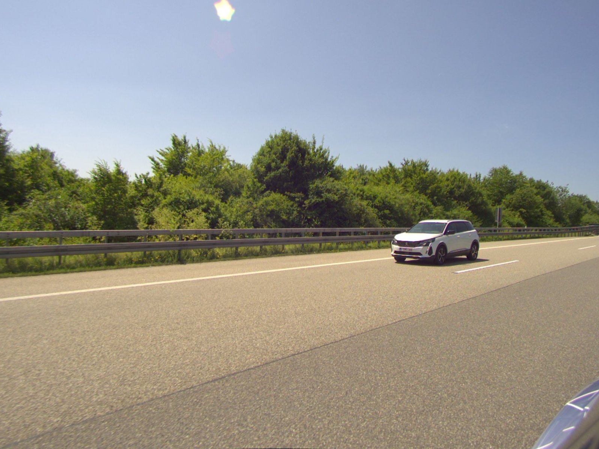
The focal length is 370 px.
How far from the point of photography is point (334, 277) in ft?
33.3

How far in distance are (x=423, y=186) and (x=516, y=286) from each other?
30357 millimetres

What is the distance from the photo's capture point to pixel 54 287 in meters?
8.17

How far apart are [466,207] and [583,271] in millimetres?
27712

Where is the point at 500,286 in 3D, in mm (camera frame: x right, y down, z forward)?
(4658, 1397, 8927)

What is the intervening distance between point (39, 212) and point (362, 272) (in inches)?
510

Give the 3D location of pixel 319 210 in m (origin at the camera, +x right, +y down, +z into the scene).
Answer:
(1.25, -0.87, 24.00)

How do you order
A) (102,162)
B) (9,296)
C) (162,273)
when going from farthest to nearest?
(102,162), (162,273), (9,296)

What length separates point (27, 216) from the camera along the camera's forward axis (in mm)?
14099

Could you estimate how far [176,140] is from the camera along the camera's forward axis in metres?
26.2

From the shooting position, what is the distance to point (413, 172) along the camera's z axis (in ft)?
127

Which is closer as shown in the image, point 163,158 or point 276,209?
point 276,209

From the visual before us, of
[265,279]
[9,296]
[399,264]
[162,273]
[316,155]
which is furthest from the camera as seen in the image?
[316,155]

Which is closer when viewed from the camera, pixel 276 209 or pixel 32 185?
pixel 32 185

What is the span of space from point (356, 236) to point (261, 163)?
867 cm

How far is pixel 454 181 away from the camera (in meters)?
43.1

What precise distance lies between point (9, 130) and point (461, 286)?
17991 millimetres

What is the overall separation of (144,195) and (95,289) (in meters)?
11.1

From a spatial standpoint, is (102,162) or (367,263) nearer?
(367,263)

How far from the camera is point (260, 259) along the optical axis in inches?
589

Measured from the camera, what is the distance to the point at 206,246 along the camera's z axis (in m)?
14.3

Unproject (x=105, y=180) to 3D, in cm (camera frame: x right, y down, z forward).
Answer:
(-889, -194, 1656)

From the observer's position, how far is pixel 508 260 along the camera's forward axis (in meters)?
15.1
